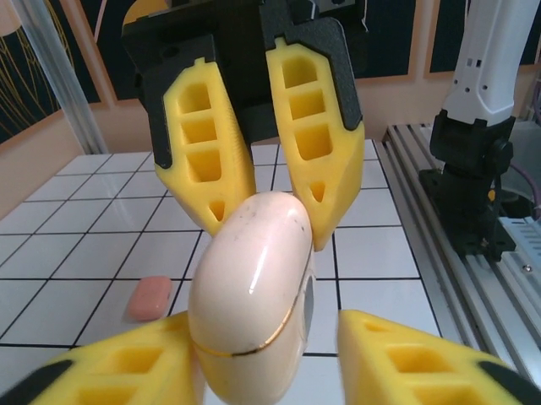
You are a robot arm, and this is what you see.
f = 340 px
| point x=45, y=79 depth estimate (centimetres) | 73.1 |
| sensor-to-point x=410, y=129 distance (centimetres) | 74.2 |
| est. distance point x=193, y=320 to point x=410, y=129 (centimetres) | 77.5 |
